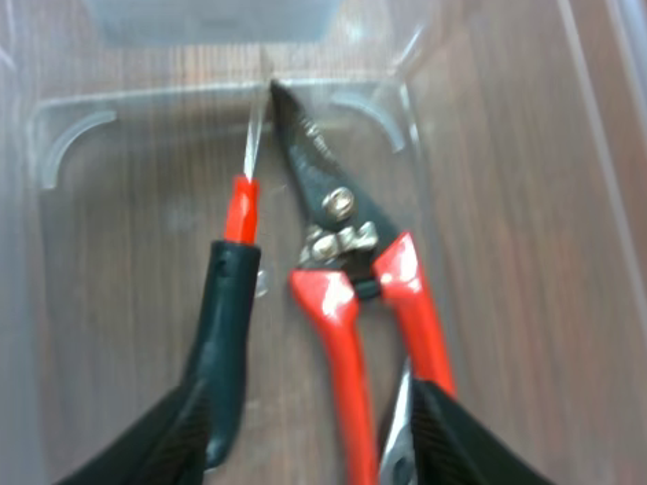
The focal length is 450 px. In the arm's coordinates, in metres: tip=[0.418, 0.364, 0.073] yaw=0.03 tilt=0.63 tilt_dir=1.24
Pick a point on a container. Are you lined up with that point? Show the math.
Container: at (486, 98)
Going straight down, the gripper lands at: (258, 357)
Gap right in the picture ≈ 0.107 m
Gap up in the picture ≈ 0.119 m
Picture right, in the arm's axes = (cos(yaw), sin(yaw)) = (cos(0.03), sin(0.03)) = (1.000, 0.030)
Picture up, in the arm's axes = (-sin(yaw), cos(yaw)) = (-0.030, 1.000)
Move = gap right × picture right + gap up × picture up = 0.107 × (1.000, 0.030) + 0.119 × (-0.030, 1.000) = (0.103, 0.122) m
Target = tip + move = (0.418, 0.364) + (0.103, 0.122) = (0.521, 0.486) m
Distance to move = √(0.103² + 0.122²) = 0.160 m
Lined up (within 0.02 m)? 0.160 ≥ 0.02, so no
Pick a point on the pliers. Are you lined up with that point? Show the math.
Pliers: at (359, 265)
Going straight down, the gripper lands at: (258, 357)
Gap right in the picture ≈ 0.036 m
Gap up in the picture ≈ 0.035 m
Picture right, in the arm's axes = (cos(yaw), sin(yaw)) = (cos(0.03), sin(0.03)) = (1.000, 0.030)
Picture up, in the arm's axes = (-sin(yaw), cos(yaw)) = (-0.030, 1.000)
Move = gap right × picture right + gap up × picture up = 0.036 × (1.000, 0.030) + 0.035 × (-0.030, 1.000) = (0.035, 0.036) m
Target = tip + move = (0.418, 0.364) + (0.035, 0.036) = (0.453, 0.400) m
Distance to move = √(0.035² + 0.036²) = 0.050 m
Lined up (within 0.02 m)? 0.050 ≥ 0.02, so no
